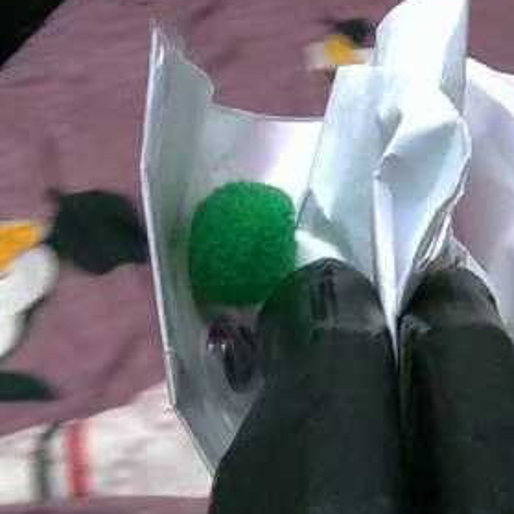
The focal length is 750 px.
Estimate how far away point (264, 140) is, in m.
0.122
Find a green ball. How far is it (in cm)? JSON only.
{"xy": [238, 247], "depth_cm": 10.3}
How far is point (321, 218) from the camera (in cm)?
11.1
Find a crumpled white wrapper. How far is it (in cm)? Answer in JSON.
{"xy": [444, 142], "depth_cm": 8.8}
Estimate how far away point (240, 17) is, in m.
0.788
